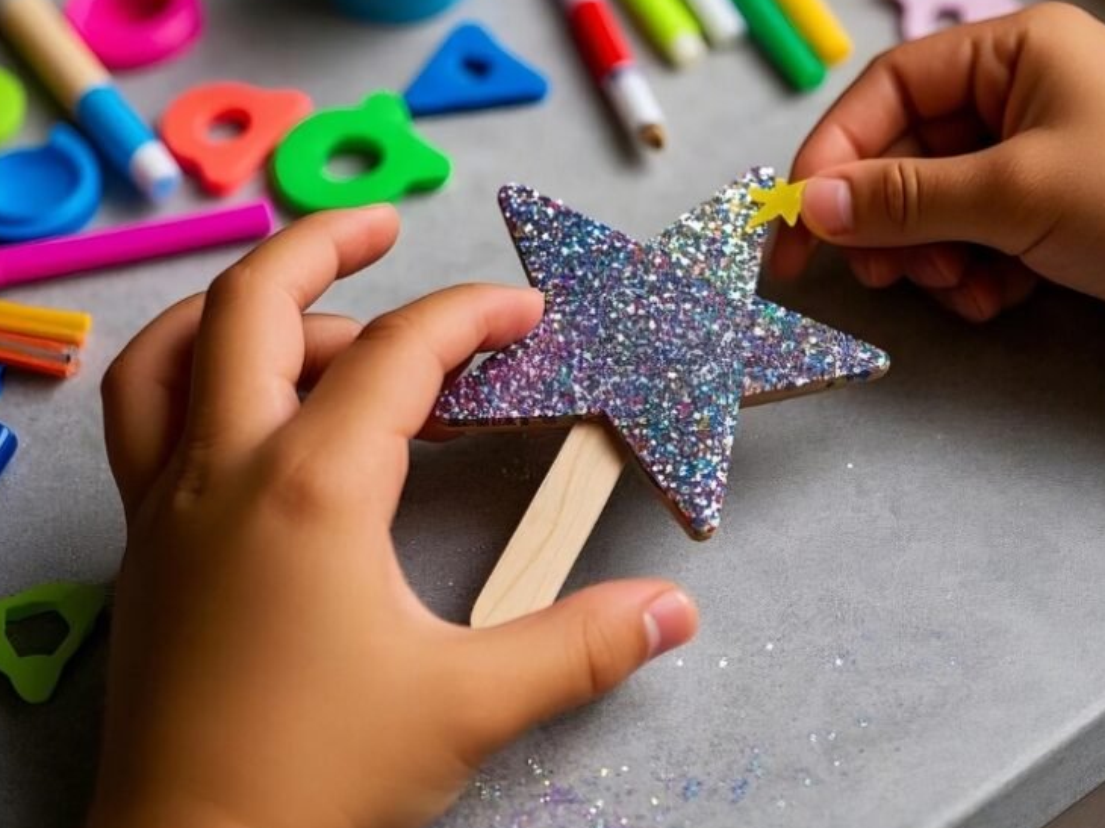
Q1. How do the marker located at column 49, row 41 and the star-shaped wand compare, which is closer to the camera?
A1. the star-shaped wand

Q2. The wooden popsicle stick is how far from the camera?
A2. around 60.5 centimetres

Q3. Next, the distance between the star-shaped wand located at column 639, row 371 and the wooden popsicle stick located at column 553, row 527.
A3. around 4.3 centimetres

